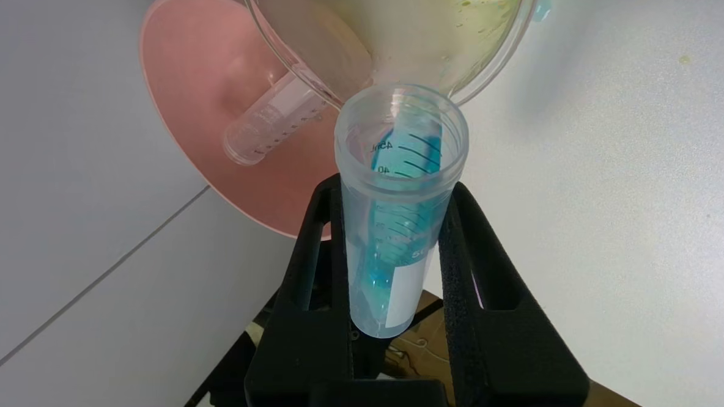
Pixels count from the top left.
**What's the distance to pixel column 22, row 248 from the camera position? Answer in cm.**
26.8 cm from the camera.

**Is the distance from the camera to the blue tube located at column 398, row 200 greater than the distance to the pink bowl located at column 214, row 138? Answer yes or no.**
No

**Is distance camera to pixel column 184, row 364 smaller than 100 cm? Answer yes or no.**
Yes

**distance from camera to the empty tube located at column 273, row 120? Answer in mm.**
I'd say 233 mm.

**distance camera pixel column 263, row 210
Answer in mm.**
I'd say 267 mm.

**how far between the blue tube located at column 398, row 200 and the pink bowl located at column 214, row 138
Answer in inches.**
Best guess: 8.1 in.

